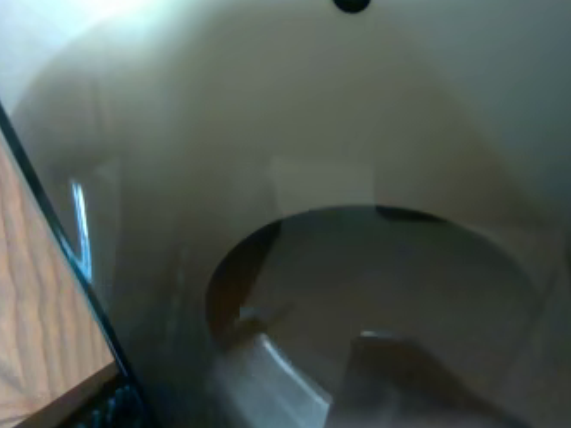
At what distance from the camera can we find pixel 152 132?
7.0cm

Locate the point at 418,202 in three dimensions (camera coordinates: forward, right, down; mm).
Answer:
(68, 16, -1)

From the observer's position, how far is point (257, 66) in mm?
62

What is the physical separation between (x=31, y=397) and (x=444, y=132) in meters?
0.410

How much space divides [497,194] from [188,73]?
3.8 centimetres

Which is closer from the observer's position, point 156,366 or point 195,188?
point 195,188

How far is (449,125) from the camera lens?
6.1 centimetres

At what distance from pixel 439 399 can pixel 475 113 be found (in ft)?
0.162

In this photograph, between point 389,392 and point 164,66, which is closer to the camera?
point 164,66

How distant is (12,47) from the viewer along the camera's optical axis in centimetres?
6.7

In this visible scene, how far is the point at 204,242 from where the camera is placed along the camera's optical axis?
3.08 inches

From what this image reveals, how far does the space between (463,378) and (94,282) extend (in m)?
0.056

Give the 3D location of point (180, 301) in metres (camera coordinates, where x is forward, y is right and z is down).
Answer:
(0.085, -0.014, 0.012)

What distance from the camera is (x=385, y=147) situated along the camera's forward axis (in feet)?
0.212

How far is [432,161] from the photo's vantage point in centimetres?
6.4

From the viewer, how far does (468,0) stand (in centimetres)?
5.3

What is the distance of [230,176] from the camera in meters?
0.072

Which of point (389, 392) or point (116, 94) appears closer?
point (116, 94)

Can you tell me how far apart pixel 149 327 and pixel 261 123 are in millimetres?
39

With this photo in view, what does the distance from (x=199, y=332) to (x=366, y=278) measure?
2.7 cm

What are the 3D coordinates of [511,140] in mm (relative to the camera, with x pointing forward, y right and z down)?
(60, 26, -8)
